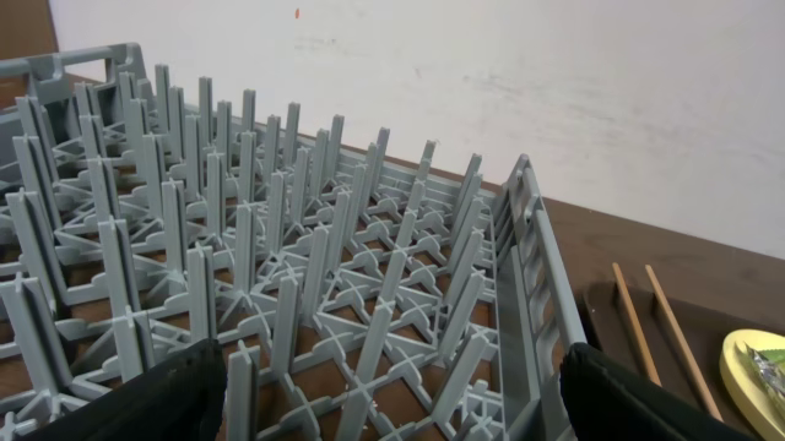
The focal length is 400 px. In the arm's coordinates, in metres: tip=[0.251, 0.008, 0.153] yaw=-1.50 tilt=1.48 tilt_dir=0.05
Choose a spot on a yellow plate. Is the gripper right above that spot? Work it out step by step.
Yellow plate: pixel (751, 398)
Going straight down, the gripper lands: below the image
Offset right in the image ≈ 0.334 m
Offset up in the image ≈ 0.138 m
Image right, in the arm's axes = (cos(yaw), sin(yaw)) = (cos(-1.50), sin(-1.50)) = (0.071, -0.997)
Image up, in the arm's axes = (-sin(yaw), cos(yaw)) = (0.997, 0.071)
Move = offset right × image right + offset up × image up = 0.334 × (0.071, -0.997) + 0.138 × (0.997, 0.071) = (0.161, -0.323) m
Target = tip + move = (0.251, 0.008) + (0.161, -0.323) = (0.412, -0.315) m
Length of the move = √(0.161² + (-0.323)²) = 0.361 m
Lined up (within 0.02 m)? 0.361 ≥ 0.02, so no
